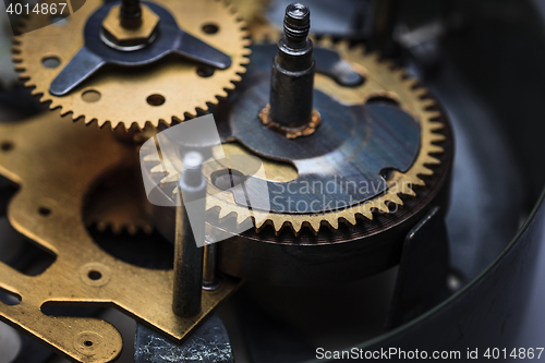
Q1. What's the minimum gripper opening that fits around the gear at (361, 94)? Roughly is fine.
A1. 30 millimeters wide.

Q2. What's the real length of the metal pin at (188, 239), longest dimension? Roughly is fine.
A2. around 17 millimeters

Q3. I need the actual distance from the metal pin at (188, 239) to the gear at (361, 94), not the on-screen one. Roughly is fine.
A3. The distance is about 39 millimeters.

Q4. Depth estimate for the metal pin at (188, 239), please. Roughly is fine.
A4. Maybe 119 millimeters.

Q5. Width across the metal pin at (188, 239), please. Roughly is fine.
A5. About 3 millimeters.

Q6. What distance separates the gear at (361, 94) from the camera? Roughly is fine.
A6. The depth is 149 millimeters.

